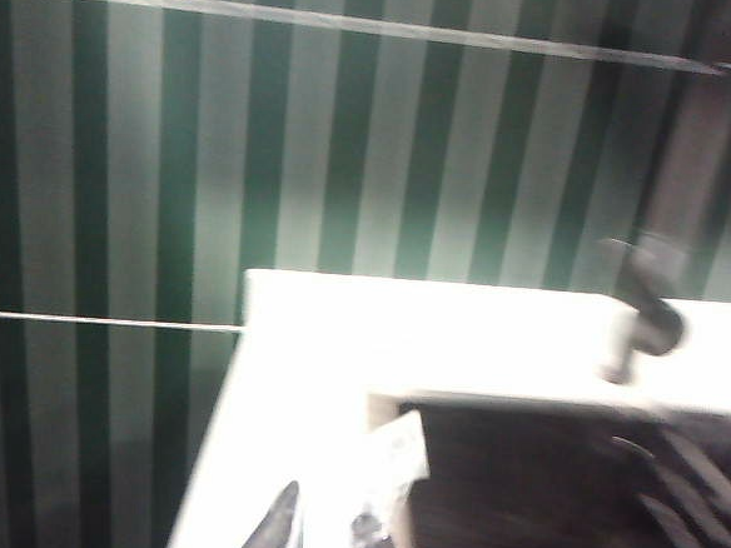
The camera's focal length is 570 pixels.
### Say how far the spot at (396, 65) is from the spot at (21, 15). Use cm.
roughly 31.9 cm

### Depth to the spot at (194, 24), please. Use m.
The camera is 0.497 m from the spot at (194, 24).

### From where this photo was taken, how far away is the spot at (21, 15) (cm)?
About 48.6 cm.

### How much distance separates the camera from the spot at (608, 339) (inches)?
Close to 20.4 in.

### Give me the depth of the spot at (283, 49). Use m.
I'd say 0.506 m.

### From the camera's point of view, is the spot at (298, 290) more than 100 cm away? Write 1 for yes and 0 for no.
0

